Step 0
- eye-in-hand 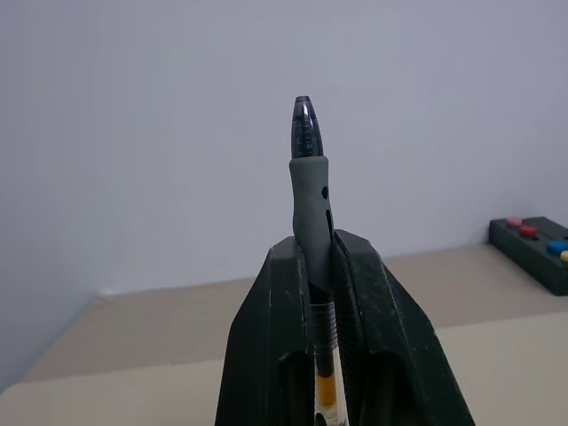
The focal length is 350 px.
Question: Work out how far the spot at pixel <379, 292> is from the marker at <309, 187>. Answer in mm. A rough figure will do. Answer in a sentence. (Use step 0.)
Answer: Taking depth into account, the spot at pixel <379, 292> and the marker at <309, 187> are 33mm apart.

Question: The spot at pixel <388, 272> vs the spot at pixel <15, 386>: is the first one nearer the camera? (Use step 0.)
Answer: yep

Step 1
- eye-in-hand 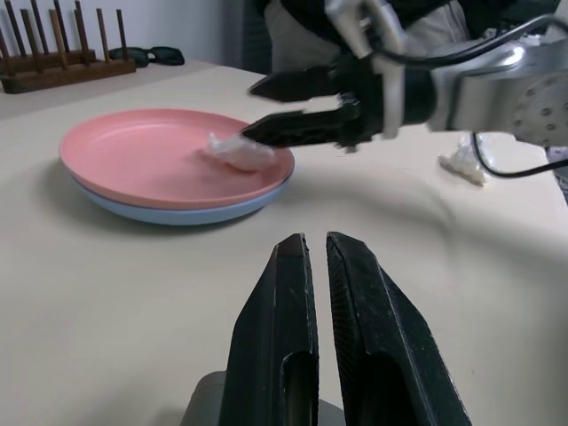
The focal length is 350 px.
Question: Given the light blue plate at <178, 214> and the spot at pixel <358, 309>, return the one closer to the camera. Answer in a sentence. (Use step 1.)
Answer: Measured from the camera, the closer of the light blue plate at <178, 214> and the spot at pixel <358, 309> is the spot at pixel <358, 309>.

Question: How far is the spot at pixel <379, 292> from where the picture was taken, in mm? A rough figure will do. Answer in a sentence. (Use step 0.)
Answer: The distance from the camera to the spot at pixel <379, 292> is 68mm.

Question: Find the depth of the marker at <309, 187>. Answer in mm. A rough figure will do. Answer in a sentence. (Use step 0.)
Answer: The camera depth at the marker at <309, 187> is 89mm.

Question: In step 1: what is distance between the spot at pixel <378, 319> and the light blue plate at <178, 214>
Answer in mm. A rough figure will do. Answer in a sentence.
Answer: From the spot at pixel <378, 319> to the light blue plate at <178, 214> it is 199mm.

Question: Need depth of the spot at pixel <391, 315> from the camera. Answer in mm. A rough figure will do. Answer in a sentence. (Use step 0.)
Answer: The spot at pixel <391, 315> sits 63mm from the camera.

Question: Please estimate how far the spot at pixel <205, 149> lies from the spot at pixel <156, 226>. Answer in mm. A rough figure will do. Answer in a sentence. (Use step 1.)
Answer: distance from the spot at pixel <205, 149> to the spot at pixel <156, 226> is roughly 127mm

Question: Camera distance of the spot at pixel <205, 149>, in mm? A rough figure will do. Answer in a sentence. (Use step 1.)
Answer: From the look of it, the spot at pixel <205, 149> is 360mm from the camera.

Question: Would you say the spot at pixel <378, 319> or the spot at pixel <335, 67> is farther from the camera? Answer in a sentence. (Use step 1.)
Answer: Of the spot at pixel <378, 319> and the spot at pixel <335, 67>, the one farther from the camera is the spot at pixel <335, 67>.

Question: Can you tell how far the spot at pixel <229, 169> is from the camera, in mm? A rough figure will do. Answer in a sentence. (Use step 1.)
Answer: The spot at pixel <229, 169> is at a depth of 333mm.

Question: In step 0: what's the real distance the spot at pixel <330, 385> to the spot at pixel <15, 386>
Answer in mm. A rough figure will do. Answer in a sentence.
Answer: A straight line from the spot at pixel <330, 385> to the spot at pixel <15, 386> would be 469mm long.

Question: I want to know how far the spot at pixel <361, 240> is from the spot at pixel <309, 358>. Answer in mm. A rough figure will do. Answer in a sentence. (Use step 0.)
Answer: The segment joining the spot at pixel <361, 240> and the spot at pixel <309, 358> has a length of 36mm.

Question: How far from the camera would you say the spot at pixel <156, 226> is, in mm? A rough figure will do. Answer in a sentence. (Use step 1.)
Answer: The distance from the camera to the spot at pixel <156, 226> comes out to 259mm.

